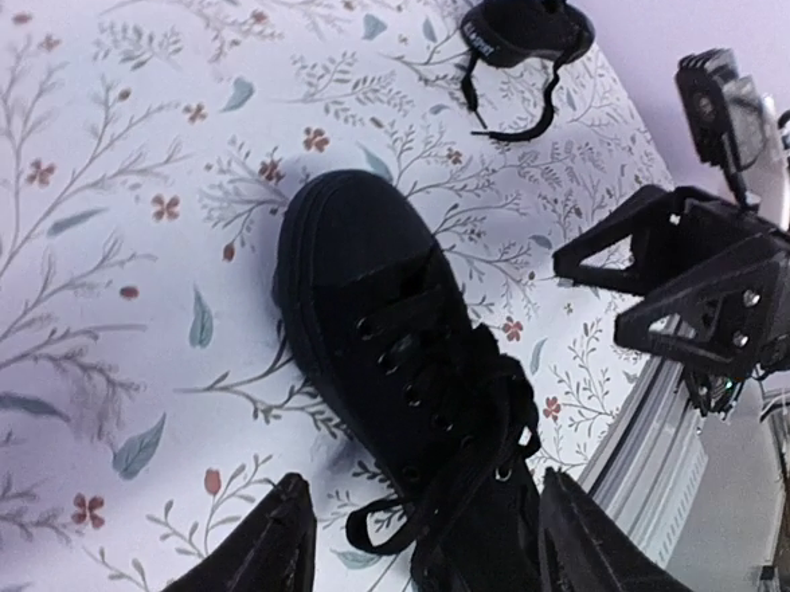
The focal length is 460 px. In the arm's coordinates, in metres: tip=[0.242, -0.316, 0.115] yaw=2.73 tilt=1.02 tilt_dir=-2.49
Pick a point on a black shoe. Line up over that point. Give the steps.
Black shoe: at (383, 337)
Where the gripper would land: (267, 464)
Offset right in the image ≈ 0.030 m
Offset up in the image ≈ 0.054 m
Image right, in the arm's axes = (cos(yaw), sin(yaw)) = (cos(2.73), sin(2.73)) = (-0.916, 0.400)
Image up, in the arm's axes = (-sin(yaw), cos(yaw)) = (-0.400, -0.916)
Move = offset right × image right + offset up × image up = 0.030 × (-0.916, 0.400) + 0.054 × (-0.400, -0.916) = (-0.049, -0.037) m
New position = tip + move = (0.242, -0.316) + (-0.049, -0.037) = (0.193, -0.353) m
Distance to move = √((-0.049)² + (-0.037)²) = 0.061 m
Already lined up (within 0.02 m)? 0.061 ≥ 0.02, so no
